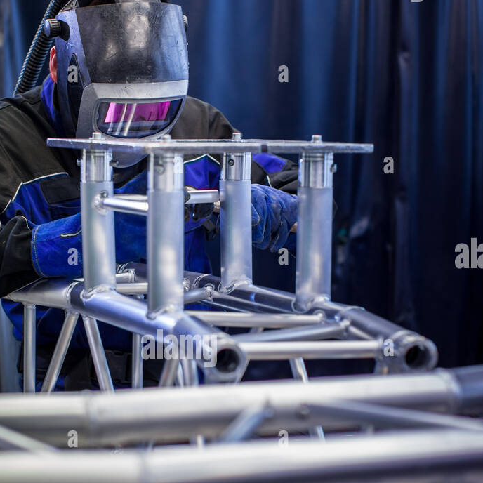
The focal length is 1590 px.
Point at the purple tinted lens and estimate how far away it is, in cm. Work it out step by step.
Location: (137, 112)
Opposite edges: (105, 114), (168, 110)
Size in pixels = sqrt((168 - 105)**2 + (114 - 110)**2) = 63 px
True size ~ 9.9 cm
Depth = focal length * true size / size in pixels = 1590 * 9.9 / 63 = 249.9 cm
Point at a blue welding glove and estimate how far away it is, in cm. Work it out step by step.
Location: (272, 216)
Opposite edges: (270, 250), (272, 188)
Size in pixels = sqrt((272 - 270)**2 + (250 - 188)**2) = 62 px
True size ~ 10.4 cm
Depth = focal length * true size / size in pixels = 1590 * 10.4 / 62 = 266.7 cm
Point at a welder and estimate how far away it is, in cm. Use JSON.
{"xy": [41, 178], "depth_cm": 279.8}
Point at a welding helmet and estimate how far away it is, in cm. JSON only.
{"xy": [119, 55], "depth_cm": 246.5}
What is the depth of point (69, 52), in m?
2.582
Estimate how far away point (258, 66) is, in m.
3.647
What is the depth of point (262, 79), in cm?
365.9
